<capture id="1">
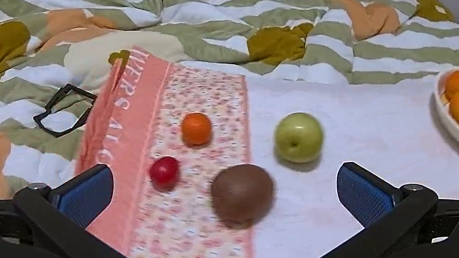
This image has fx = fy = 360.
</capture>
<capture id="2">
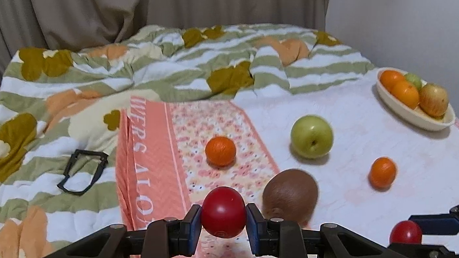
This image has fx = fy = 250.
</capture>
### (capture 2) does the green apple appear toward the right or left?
right

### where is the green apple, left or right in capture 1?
right

